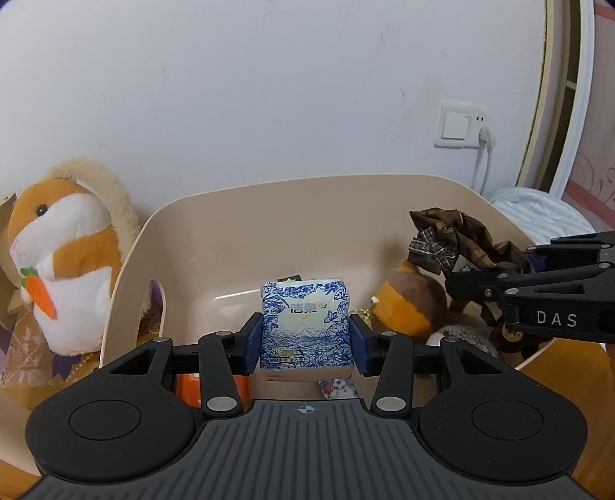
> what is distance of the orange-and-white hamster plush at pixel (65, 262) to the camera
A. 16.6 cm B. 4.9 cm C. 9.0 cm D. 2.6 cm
A
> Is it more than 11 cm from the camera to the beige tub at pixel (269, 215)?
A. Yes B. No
A
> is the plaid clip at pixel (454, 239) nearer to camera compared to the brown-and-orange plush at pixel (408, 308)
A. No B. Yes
B
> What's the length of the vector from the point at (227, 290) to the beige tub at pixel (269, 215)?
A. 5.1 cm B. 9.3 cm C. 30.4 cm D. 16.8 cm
B
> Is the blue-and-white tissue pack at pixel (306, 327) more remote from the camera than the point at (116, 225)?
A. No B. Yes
A
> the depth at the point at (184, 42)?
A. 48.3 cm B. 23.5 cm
B
